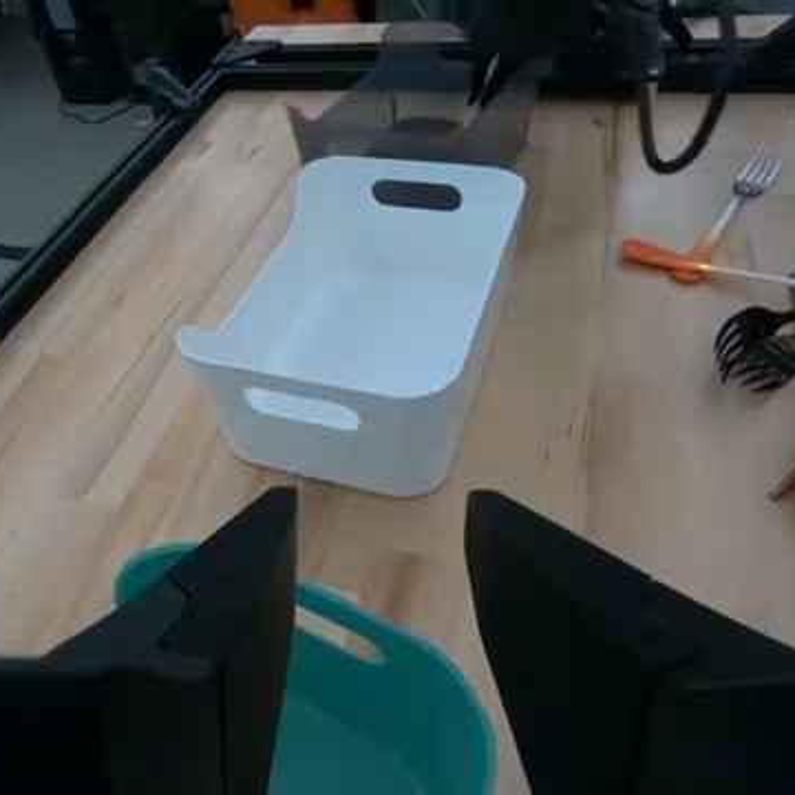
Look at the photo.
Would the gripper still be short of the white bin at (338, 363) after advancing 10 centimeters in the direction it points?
Yes

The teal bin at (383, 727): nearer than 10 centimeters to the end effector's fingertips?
No

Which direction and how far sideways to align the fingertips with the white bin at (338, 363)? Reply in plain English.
For the white bin at (338, 363): 0.4 centimeters left.

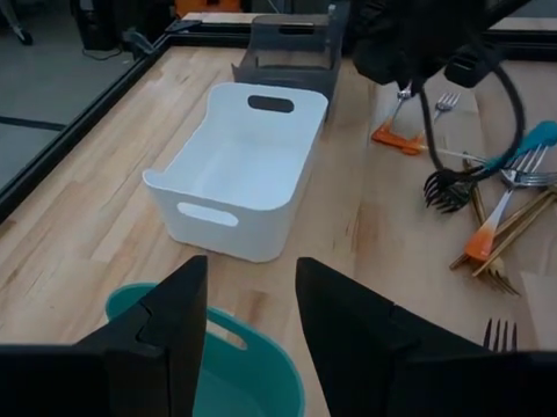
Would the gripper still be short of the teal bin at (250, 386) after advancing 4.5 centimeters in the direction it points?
Yes

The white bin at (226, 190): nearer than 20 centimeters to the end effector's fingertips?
No

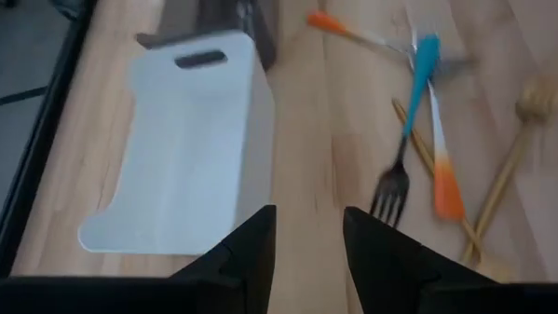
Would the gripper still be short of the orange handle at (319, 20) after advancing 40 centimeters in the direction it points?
No

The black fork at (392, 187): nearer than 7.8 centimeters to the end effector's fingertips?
No

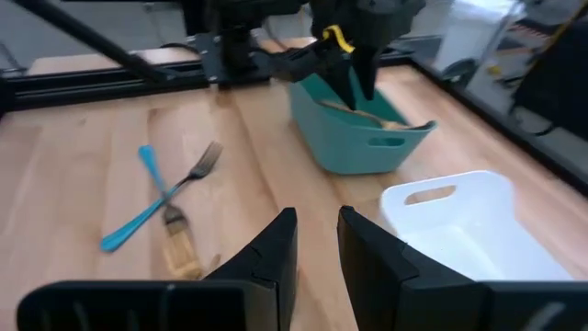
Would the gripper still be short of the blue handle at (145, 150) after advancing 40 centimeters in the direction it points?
No

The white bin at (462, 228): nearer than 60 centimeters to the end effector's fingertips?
Yes

